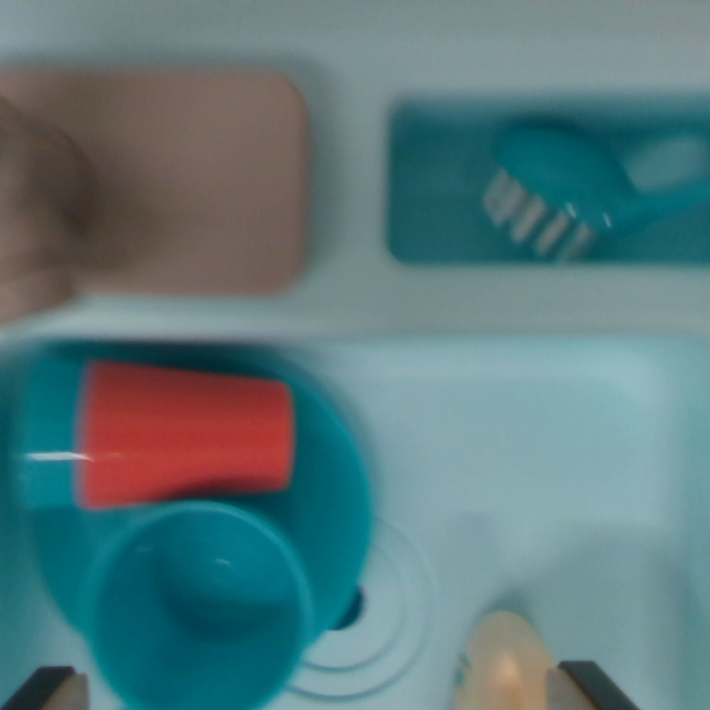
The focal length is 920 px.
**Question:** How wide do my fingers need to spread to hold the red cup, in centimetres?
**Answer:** 3

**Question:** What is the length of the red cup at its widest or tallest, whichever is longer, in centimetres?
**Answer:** 5

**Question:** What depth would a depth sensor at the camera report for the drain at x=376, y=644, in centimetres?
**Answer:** 28

